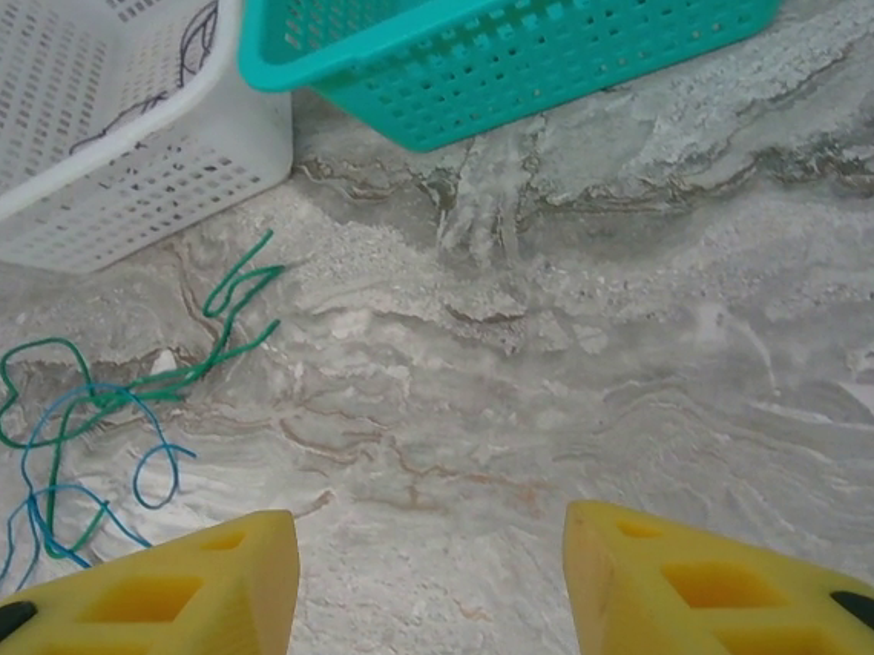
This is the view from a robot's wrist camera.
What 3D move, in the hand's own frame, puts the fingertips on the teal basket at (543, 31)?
4.9 centimetres right, 7.0 centimetres up and 19.8 centimetres forward
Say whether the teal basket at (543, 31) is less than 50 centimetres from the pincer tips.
yes
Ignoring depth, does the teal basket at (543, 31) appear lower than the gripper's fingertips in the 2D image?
no
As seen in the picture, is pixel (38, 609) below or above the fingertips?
below
